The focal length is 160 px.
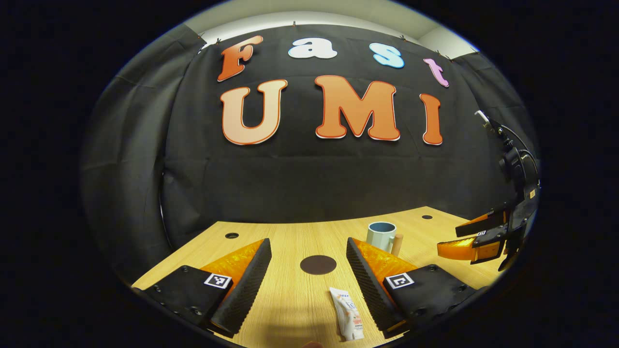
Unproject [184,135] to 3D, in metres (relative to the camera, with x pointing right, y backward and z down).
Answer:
(-0.578, -0.520, -0.233)

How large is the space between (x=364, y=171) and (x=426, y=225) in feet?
1.293

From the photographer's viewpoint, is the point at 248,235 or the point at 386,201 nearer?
the point at 248,235

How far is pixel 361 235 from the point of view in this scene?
19.67 inches

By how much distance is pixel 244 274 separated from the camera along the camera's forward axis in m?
0.076

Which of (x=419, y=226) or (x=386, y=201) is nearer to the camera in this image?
(x=419, y=226)

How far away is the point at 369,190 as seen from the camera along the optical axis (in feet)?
2.192

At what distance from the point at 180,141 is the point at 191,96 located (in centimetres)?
28.1

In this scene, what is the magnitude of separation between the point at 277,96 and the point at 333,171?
441 mm

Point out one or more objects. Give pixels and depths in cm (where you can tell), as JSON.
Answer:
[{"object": "cup", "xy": [381, 235]}, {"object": "coaster", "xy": [317, 264], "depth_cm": 34.6}, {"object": "toothpaste tube", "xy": [349, 313]}]

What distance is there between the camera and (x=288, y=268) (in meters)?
0.332

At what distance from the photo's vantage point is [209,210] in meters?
0.657

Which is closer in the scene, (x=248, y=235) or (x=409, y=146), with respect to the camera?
(x=248, y=235)

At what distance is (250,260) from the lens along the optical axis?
0.311 ft

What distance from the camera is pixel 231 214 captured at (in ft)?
2.184

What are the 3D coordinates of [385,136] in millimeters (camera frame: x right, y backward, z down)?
(347, -617, -219)

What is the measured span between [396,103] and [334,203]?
0.633m

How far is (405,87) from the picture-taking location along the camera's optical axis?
1.841 ft
